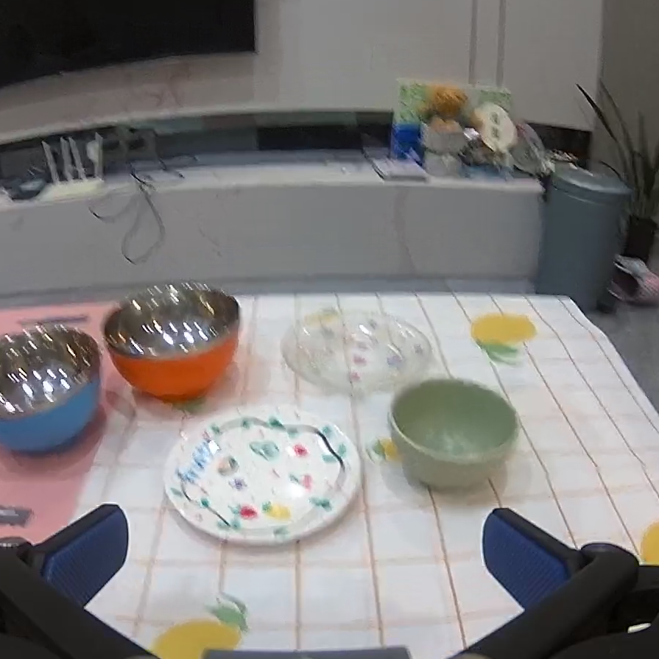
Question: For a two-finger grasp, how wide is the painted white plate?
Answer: 15.4 cm.

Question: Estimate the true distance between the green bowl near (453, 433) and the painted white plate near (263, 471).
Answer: 15.7 cm.

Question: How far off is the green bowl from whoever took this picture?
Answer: 44.1 cm.

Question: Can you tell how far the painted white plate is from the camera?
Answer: 42.7 cm.

